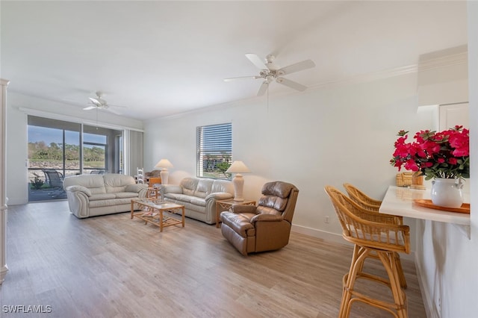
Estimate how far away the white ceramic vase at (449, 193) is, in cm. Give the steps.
Endpoints: (430, 193), (462, 193)
Real span ≈ 18.9 cm
Span in pixels = 462 - 430 = 32 px
Focal length ≈ 210 px
Depth = focal length × real span / span in pixels = 210 × 18.9 / 32 = 124.0 cm
